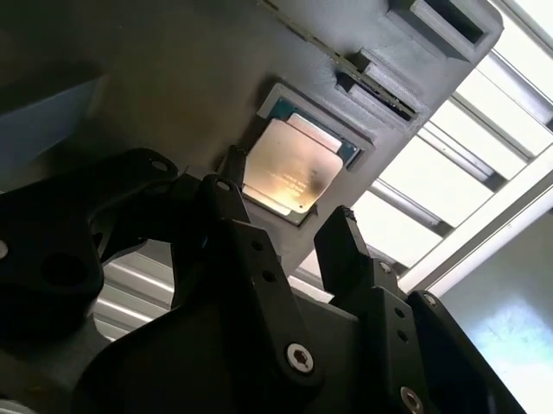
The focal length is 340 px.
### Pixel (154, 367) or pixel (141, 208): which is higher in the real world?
Pixel (154, 367)

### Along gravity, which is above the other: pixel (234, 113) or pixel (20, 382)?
Pixel (20, 382)

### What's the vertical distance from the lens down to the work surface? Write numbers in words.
Seventeen centimetres

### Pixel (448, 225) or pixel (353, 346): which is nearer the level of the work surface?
Pixel (448, 225)

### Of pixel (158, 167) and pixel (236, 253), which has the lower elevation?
Pixel (158, 167)

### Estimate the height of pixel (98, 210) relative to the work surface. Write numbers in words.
Ten centimetres

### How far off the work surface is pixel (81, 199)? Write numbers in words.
Ten centimetres

